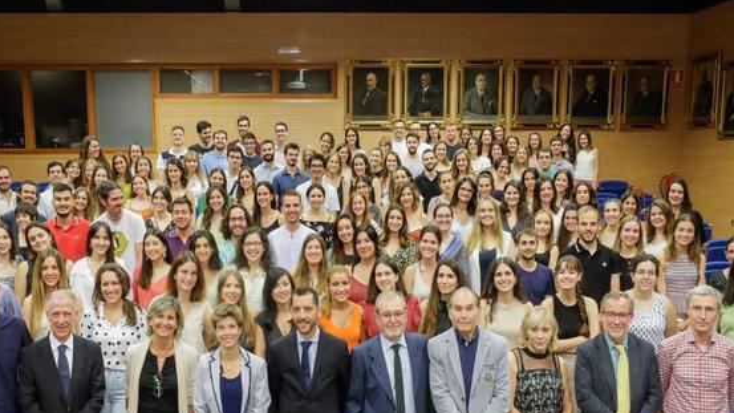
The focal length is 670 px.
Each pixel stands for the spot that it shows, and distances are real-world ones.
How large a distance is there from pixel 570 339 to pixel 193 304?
2.57 meters

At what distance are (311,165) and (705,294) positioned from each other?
15.2ft

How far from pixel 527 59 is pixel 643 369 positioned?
445 inches

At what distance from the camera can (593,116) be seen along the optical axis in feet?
47.2

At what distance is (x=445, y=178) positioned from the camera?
7808mm

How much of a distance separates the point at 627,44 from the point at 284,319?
40.4ft

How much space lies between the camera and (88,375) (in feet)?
12.0

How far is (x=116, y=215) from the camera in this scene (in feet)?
20.1

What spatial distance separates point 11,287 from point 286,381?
2620mm

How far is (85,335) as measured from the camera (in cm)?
413

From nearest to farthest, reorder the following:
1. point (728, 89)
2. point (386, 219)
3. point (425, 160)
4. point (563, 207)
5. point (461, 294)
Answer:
point (461, 294), point (386, 219), point (563, 207), point (425, 160), point (728, 89)

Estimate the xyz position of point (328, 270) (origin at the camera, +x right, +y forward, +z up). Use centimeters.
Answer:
(-28, 482, -46)

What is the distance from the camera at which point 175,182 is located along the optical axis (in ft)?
24.9

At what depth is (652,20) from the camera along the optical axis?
1439 centimetres

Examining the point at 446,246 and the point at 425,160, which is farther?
the point at 425,160

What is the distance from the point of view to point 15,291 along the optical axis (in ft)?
16.3

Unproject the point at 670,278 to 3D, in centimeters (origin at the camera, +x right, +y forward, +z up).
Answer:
(251, 564, -60)

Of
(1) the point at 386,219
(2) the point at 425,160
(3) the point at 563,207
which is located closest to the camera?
(1) the point at 386,219

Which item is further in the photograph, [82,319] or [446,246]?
[446,246]

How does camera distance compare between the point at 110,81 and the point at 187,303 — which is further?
the point at 110,81

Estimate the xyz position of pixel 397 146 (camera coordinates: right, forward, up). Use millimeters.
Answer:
(477, 10827, 938)

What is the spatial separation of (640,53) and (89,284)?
1278cm

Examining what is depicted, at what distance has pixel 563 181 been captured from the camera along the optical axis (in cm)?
752
